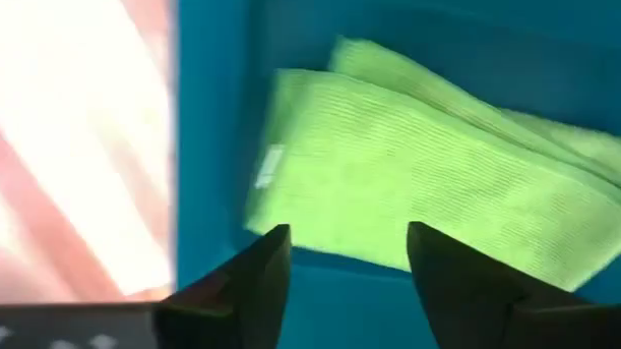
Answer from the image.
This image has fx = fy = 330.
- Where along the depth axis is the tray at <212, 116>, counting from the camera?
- roughly 15.6 centimetres
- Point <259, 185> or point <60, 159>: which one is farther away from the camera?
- point <60, 159>
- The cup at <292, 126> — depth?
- can't see any cup
